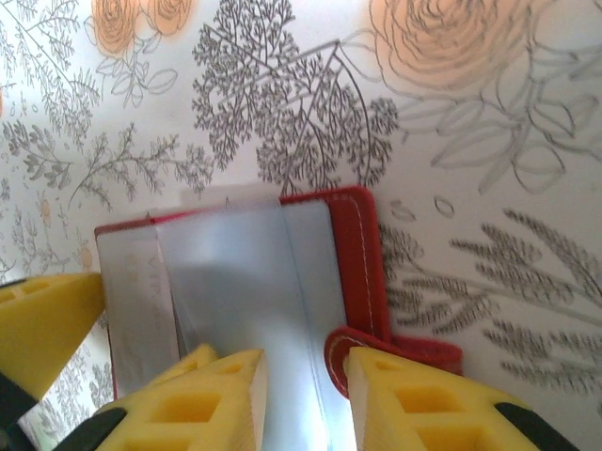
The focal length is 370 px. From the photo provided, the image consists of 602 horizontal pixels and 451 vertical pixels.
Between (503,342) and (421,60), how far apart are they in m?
0.068

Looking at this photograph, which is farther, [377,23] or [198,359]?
[198,359]

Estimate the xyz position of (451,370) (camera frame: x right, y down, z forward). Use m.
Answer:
(0.036, 0.035, 0.088)

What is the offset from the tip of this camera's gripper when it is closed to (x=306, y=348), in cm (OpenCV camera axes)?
(0.0, 0.2, 1.8)

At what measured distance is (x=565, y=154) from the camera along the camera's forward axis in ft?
0.237

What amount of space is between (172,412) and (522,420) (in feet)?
0.200

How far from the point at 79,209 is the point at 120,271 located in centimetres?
6.1

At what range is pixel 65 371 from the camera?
0.248m

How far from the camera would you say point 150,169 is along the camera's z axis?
0.519 feet

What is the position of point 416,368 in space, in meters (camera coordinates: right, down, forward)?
(0.024, 0.030, 0.076)

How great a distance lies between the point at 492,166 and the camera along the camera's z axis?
0.263 ft

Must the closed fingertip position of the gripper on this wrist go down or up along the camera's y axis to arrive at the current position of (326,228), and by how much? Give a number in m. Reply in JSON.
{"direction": "up", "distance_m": 0.035}

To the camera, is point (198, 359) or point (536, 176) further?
point (198, 359)

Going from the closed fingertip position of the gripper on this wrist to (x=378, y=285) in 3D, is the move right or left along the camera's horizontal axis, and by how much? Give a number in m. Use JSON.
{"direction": "right", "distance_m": 0.019}

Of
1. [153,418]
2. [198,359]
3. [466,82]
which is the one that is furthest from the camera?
[198,359]

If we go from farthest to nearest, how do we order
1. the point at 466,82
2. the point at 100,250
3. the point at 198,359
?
1. the point at 100,250
2. the point at 198,359
3. the point at 466,82

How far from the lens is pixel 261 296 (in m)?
0.117

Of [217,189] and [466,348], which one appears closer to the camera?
[466,348]

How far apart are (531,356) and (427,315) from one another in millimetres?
24

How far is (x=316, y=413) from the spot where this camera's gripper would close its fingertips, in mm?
30

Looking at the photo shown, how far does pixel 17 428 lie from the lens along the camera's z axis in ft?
1.083

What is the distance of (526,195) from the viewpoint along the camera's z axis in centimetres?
7.7

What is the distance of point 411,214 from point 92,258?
0.598 feet

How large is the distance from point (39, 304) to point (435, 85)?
18.1cm

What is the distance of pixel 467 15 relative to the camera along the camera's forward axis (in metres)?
0.079

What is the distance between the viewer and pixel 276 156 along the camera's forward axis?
0.381 ft

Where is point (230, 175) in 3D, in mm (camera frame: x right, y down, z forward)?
(-26, -18, 129)
